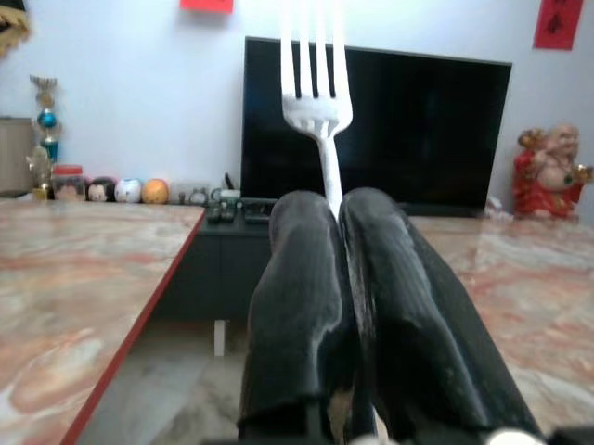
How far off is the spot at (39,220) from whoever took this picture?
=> 0.787 meters or so.
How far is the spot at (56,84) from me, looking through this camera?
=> It's roughly 1.456 meters from the lens.
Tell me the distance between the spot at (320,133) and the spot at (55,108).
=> Looks like 1.718 meters.
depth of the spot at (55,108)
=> Close to 1.478 meters.
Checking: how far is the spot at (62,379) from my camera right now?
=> 0.318 meters.
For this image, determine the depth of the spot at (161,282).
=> The spot at (161,282) sits about 0.518 meters away.
